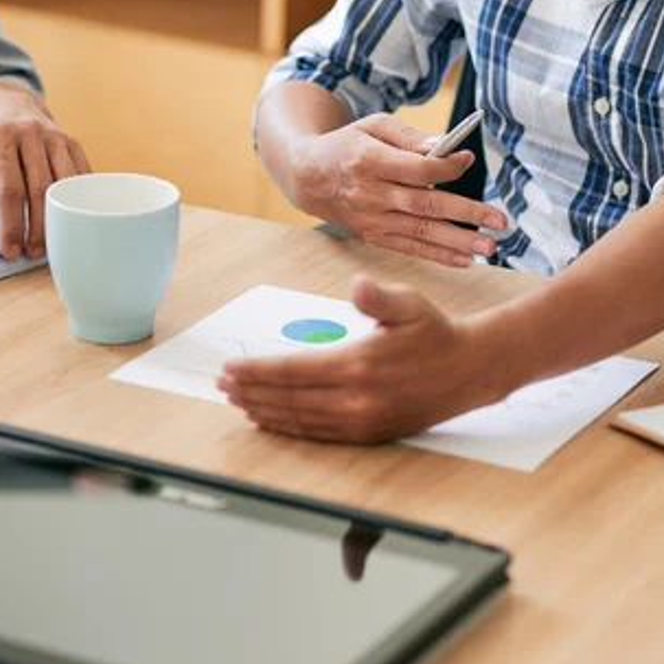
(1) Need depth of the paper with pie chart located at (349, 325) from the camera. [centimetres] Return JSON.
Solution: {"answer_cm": 167.4}
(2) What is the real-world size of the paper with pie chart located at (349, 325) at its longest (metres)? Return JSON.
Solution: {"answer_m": 0.294}
